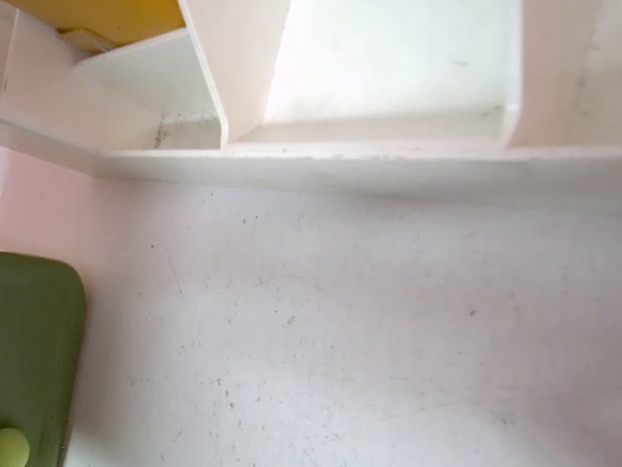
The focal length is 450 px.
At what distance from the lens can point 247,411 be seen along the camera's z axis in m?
0.18

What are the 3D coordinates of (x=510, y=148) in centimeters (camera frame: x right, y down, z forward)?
(3.8, -1.5, 10.7)

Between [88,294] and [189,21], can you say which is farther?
[88,294]

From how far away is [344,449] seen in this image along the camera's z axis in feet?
0.50

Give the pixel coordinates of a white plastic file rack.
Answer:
(368, 53)

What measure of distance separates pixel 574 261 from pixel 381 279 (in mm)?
49

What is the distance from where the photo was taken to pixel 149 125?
0.22 metres

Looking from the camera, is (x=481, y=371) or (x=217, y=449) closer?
(x=481, y=371)

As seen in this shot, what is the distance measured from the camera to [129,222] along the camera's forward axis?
0.24m

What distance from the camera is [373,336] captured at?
6.16 inches

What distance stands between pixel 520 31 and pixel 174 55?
10.6cm

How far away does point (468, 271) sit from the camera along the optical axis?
0.15 metres

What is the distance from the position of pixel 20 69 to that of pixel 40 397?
17.2 centimetres

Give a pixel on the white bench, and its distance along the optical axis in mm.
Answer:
[437, 366], 145 mm

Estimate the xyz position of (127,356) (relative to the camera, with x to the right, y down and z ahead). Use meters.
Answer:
(-0.099, 0.062, 0.224)

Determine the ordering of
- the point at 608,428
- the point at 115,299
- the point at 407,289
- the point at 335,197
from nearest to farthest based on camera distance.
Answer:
the point at 608,428 < the point at 407,289 < the point at 335,197 < the point at 115,299

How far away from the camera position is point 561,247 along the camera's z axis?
0.14 m

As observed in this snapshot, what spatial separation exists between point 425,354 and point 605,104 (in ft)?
0.24

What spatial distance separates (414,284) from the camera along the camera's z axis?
0.503 feet
